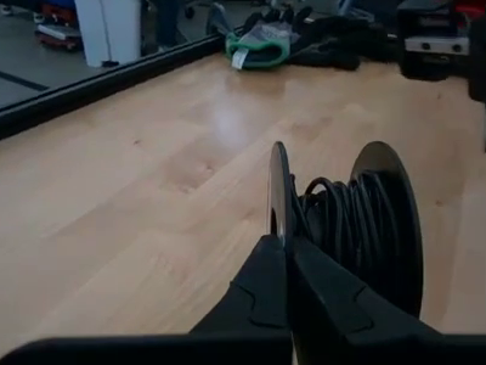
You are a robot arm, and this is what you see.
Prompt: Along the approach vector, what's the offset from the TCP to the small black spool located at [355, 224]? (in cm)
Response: 1.8 cm

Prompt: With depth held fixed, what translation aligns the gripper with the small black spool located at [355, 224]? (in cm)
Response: right by 2.2 cm, up by 0.1 cm

